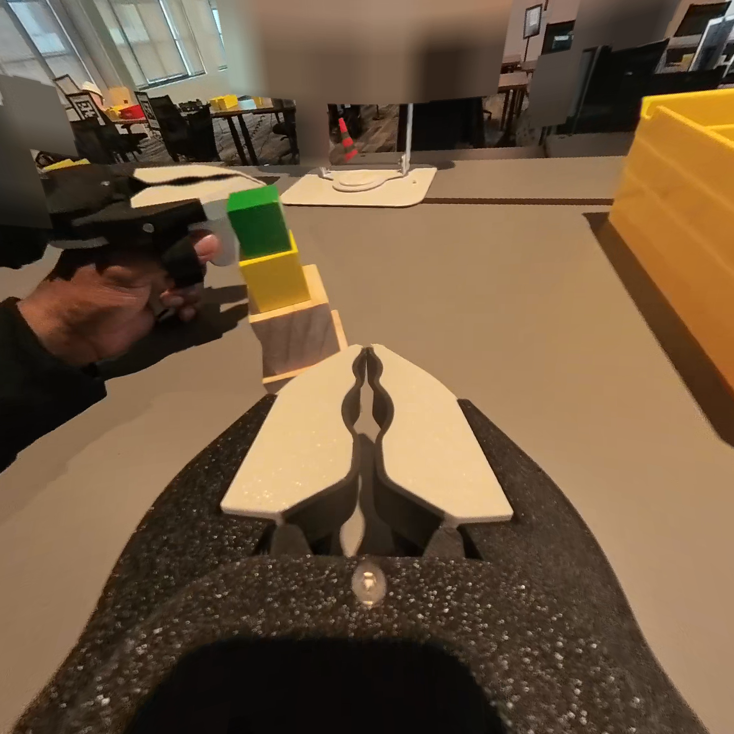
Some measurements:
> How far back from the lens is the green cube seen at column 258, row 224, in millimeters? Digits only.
122
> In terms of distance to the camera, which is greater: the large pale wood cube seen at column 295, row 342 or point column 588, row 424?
point column 588, row 424
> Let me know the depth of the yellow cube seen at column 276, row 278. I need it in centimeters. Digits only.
13.7
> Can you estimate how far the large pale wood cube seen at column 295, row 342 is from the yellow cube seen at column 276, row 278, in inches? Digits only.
1.4
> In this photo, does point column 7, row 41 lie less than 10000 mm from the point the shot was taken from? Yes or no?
yes
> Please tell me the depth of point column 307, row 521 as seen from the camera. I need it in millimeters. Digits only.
68
